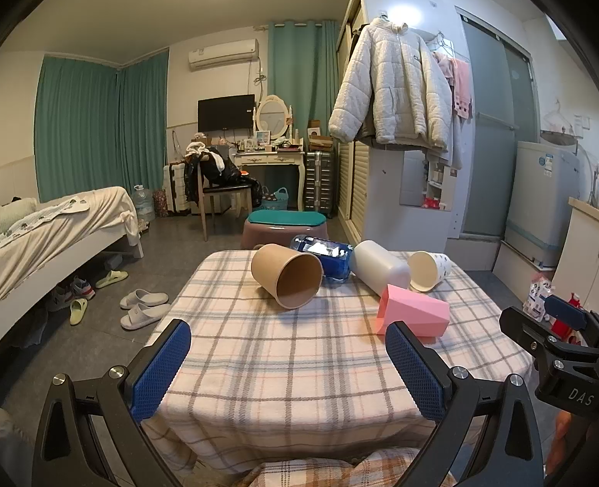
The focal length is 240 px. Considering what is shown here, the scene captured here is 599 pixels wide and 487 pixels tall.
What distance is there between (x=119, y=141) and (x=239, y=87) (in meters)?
2.035

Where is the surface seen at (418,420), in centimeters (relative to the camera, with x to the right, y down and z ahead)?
(13.6, 19.1, 18.2)

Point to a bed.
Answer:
(54, 237)

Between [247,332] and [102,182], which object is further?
[102,182]

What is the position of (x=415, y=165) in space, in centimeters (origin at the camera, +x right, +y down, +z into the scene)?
(76.0, -51.2, 135.7)

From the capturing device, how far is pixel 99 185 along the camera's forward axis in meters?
2.351

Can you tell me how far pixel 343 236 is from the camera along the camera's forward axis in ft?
6.755

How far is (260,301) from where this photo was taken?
0.365 meters

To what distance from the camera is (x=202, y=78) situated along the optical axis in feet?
7.585

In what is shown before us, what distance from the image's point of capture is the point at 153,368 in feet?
0.215

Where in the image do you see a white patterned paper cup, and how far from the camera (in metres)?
(429, 269), 0.372 metres

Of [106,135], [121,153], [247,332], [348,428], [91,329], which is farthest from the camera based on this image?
[121,153]

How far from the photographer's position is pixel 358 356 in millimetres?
261

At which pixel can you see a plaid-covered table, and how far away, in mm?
(289, 361), 255 mm

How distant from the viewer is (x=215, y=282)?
40.7 centimetres

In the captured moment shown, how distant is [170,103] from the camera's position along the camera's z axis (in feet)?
8.038

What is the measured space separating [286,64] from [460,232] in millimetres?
2551

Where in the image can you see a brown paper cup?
(287,274)

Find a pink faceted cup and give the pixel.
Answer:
(414, 313)

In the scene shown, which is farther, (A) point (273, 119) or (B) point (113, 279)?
(A) point (273, 119)

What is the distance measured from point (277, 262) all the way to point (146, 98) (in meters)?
3.684

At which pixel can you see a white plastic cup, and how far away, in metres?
(379, 265), 0.363 metres

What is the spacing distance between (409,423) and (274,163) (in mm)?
2399
